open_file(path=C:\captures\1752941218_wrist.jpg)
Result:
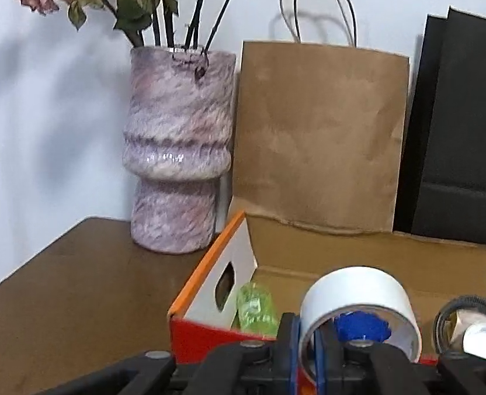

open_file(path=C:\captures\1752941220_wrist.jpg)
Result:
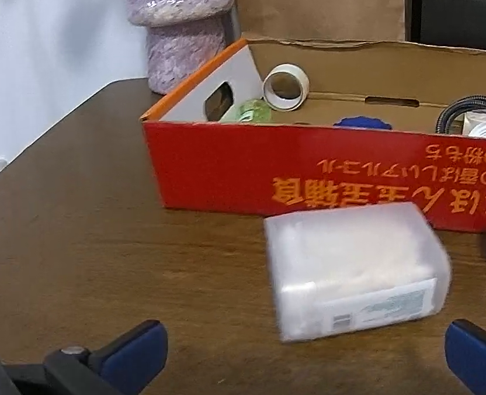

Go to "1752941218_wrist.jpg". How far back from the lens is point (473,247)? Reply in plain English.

Roughly 435 mm from the viewpoint.

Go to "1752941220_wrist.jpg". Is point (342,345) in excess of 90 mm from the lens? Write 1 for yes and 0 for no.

1

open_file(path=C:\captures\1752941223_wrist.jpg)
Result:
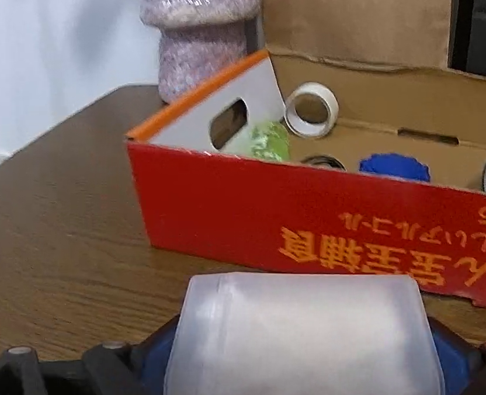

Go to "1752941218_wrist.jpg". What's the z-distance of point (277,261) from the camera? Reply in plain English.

It's 488 mm away.

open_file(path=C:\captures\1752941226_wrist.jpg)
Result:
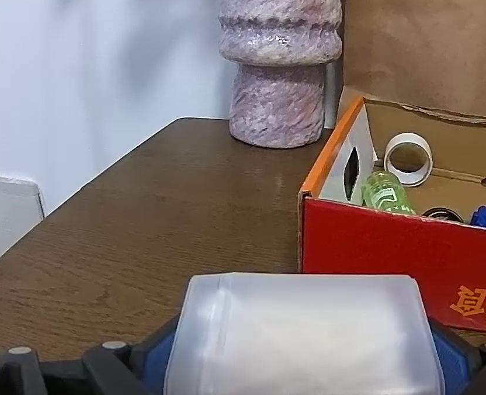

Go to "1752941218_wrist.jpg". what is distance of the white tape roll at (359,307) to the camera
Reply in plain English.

133 mm, roughly.

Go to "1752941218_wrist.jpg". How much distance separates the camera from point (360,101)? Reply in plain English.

About 491 mm from the camera.

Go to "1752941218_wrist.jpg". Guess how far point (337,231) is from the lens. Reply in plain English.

It's about 465 mm away.

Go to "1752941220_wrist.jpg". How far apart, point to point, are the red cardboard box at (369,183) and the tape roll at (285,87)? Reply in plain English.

Looks like 239 mm.

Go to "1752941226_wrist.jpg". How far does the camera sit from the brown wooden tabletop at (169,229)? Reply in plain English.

About 333 mm.

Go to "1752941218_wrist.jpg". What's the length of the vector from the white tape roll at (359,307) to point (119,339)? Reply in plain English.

Roughly 277 mm in a straight line.

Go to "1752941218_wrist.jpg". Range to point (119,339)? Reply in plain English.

The camera is 353 mm from point (119,339).

